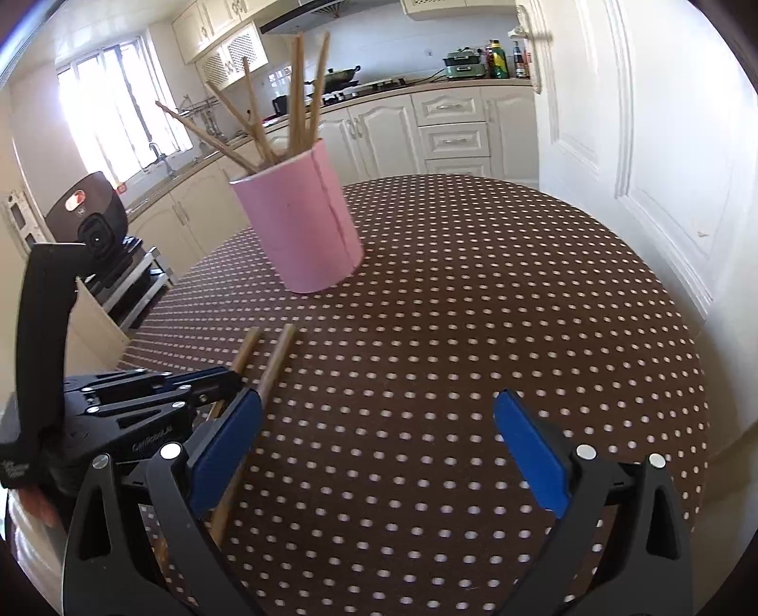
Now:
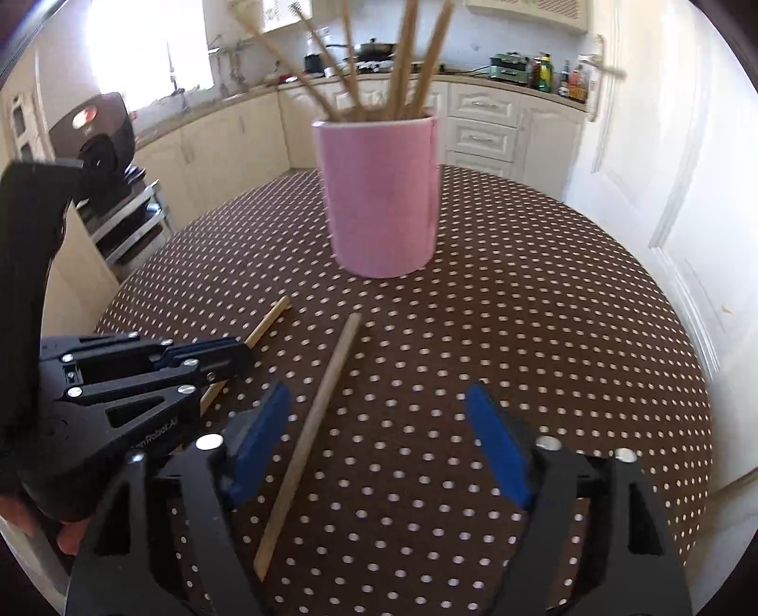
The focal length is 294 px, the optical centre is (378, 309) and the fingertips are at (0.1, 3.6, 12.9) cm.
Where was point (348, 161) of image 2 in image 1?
[256, 205]
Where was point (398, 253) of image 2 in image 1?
[323, 268]
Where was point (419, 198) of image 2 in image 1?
[324, 218]
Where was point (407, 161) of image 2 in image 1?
[301, 191]
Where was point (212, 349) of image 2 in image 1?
[204, 377]
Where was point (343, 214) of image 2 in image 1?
[269, 246]
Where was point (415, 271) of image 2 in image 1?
[343, 279]
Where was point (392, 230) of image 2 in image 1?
[307, 250]
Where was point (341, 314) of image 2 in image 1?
[283, 327]
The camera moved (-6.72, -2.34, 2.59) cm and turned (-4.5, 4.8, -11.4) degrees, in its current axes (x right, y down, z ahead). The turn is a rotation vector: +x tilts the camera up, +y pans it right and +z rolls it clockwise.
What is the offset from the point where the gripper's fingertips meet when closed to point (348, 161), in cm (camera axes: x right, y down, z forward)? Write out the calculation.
In image 1: (256, 205)
Lens distortion: too large to triangulate
Depth by eye ~ 14.7 cm
Right of the camera ~ -1.7 cm
Down from the camera ~ -8.2 cm
Offset = (right, down, depth) - fingertips = (-1.7, -8.2, 14.7) - (0.1, 3.6, 12.9) = (-1.8, -11.8, 1.8) cm
Would the fingertips close on that exact spot? no
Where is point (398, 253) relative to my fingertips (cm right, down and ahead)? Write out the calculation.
In image 1: (323, 268)
Lens distortion: small
With the camera's turn undone = (323, 268) rotated by (4.5, -4.8, 11.4) degrees = (308, 230)
Parallax in x = 308 - 398 = -90 px
Pixels from centre = 308 - 378 = -70 px
Depth = (focal length * move right - pixels from centre * move ahead) / parallax = (294 * (-6.72) - (-70) * 2.59) / (-90) = (-1975.68 - (-181.3)) / (-90) = -1794.38 / (-90) = 19.9 cm
Right of the camera = (x - centre x) * depth / focal length = (398 - 378) * 19.9 / 294 = 1.4 cm
Down from the camera = (y - centre y) * depth / focal length = (253 - 309) * 19.9 / 294 = -3.8 cm
Offset = (right, down, depth) - fingertips = (1.4, -3.8, 19.9) - (0.1, 3.6, 12.9) = (1.3, -7.4, 7.0) cm
Would the fingertips close on that exact spot? no
